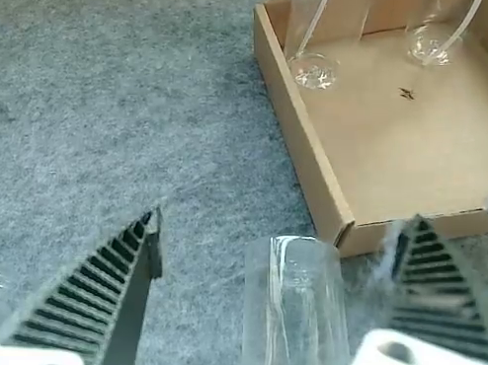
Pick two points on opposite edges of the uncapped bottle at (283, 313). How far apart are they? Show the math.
Real size ≈ 4.6 cm
Endpoints: (243, 313), (345, 313)
Size in the image = 345 − 243 = 102 px
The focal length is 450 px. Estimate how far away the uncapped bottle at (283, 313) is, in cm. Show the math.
Distance = focal length × real size ÷ size in the image = 450 × 4.6 ÷ 102 = 20.3 cm
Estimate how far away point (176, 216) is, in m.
0.238
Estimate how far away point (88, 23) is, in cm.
32.9
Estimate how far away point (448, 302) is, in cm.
9.0
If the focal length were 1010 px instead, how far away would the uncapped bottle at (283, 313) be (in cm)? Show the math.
Distance = focal length × real size ÷ size in the image = 1010 × 4.6 ÷ 102 = 45.5 cm
